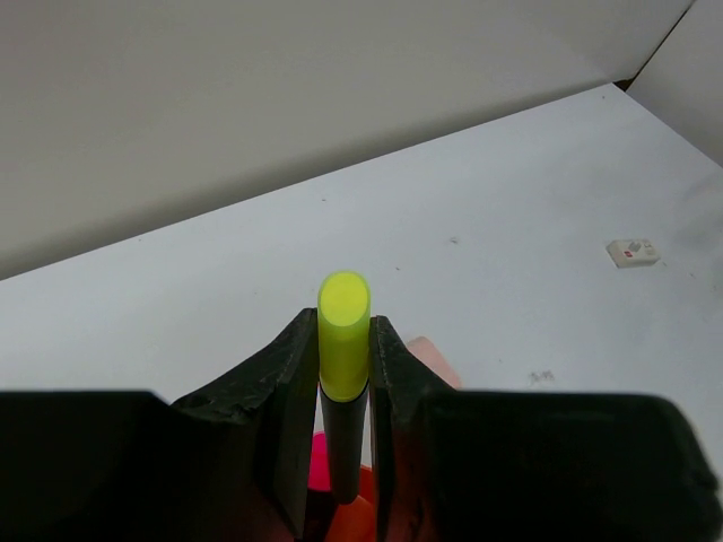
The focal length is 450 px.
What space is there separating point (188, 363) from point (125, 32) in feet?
0.798

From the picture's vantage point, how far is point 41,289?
1.216 ft

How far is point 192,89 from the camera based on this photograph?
34.8cm

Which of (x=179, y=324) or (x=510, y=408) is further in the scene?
(x=179, y=324)

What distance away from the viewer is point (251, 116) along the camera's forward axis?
0.405 metres

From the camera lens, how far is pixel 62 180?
1.133 ft

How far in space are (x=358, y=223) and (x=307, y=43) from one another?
18.2cm

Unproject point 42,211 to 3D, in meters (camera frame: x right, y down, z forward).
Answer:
(-0.259, -0.051, 0.356)

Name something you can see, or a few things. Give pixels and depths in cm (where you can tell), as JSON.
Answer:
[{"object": "yellow-and-black highlighter", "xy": [343, 303], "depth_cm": 12.5}, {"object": "orange tub", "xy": [353, 514]}]

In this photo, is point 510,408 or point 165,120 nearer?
point 510,408

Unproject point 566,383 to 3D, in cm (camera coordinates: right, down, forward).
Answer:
(19.7, 10.4, 42.3)

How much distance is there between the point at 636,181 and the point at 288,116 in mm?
510

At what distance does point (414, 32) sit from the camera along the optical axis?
0.434 metres

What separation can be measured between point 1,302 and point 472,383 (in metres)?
0.405

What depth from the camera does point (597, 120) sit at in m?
0.705

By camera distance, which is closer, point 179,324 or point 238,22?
point 238,22

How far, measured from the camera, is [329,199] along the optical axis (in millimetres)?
494

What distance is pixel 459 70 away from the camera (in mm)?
525
